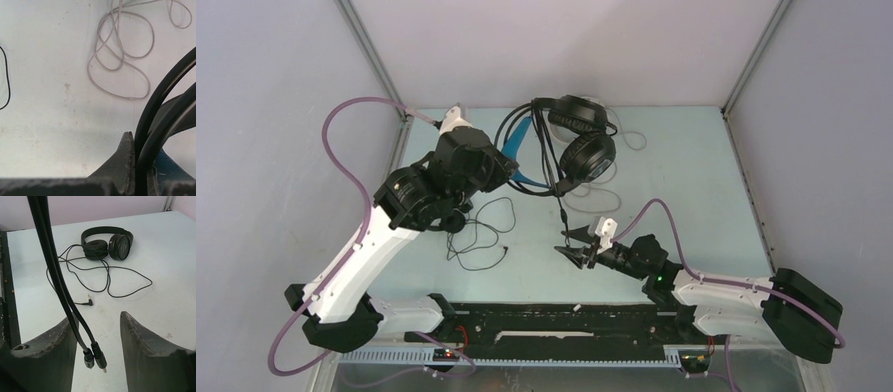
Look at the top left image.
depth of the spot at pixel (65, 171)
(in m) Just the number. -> 0.493
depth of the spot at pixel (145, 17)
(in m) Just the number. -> 0.610
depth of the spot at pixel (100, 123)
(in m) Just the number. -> 0.533
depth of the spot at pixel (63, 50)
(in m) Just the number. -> 0.508
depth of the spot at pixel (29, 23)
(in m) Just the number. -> 0.484
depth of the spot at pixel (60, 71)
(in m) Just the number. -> 0.502
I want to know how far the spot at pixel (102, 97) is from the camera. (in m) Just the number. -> 0.540
